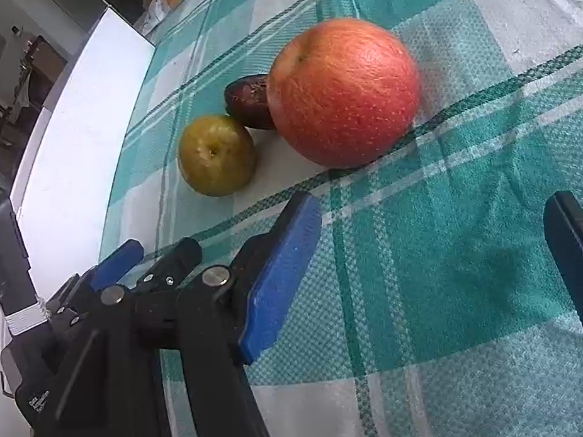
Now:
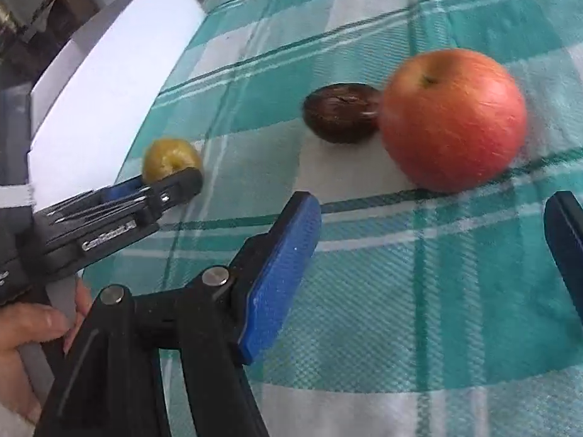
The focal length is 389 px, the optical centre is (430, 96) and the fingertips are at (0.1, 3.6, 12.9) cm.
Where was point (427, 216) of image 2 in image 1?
[342, 195]
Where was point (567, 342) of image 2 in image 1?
[491, 309]
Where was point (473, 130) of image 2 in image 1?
[344, 100]
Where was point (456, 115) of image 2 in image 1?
[323, 89]
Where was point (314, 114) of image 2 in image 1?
[236, 117]
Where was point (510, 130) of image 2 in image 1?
[388, 90]
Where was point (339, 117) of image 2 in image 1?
[252, 115]
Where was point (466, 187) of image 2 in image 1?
[373, 158]
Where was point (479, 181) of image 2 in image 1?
[378, 148]
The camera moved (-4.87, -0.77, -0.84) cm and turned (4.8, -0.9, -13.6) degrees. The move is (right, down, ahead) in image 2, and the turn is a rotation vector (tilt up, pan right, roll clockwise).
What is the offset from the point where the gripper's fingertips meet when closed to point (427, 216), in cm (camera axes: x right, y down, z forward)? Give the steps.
In image 1: (342, 195)
Lens distortion: small
Corrected for the turn = (342, 195) rotated by (-4.8, 0.9, 13.6) degrees = (321, 206)
Parallax in x = 321 − 427 = -106 px
Pixels from centre = 321 − 430 = -109 px
Depth = (focal length × move right − pixels from centre × move ahead) / parallax = (389 × (-4.87) − (-109) × (-0.84)) / (-106) = (-1894.43 − 91.56) / (-106) = -1985.99 / (-106) = 18.7 cm
Right of the camera = (x − centre x) × depth / focal length = (427 − 430) × 18.7 / 389 = -0.1 cm
Down from the camera = (y − centre y) × depth / focal length = (216 − 96) × 18.7 / 389 = 5.8 cm
Offset = (right, down, depth) − fingertips = (-0.1, 5.8, 18.7) − (0.1, 3.6, 12.9) = (-0.2, 2.2, 5.8) cm
Would the fingertips close on that exact spot? no
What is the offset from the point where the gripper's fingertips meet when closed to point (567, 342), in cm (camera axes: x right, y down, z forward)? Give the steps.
In image 1: (491, 309)
Lens distortion: too large to triangulate
Depth by eye ≈ 12.0 cm
Right of the camera ≈ 5.2 cm
Down from the camera ≈ 9.4 cm
Offset = (right, down, depth) − fingertips = (5.2, 9.4, 12.0) − (0.1, 3.6, 12.9) = (5.1, 5.8, -0.9) cm
Would the fingertips close on that exact spot? no
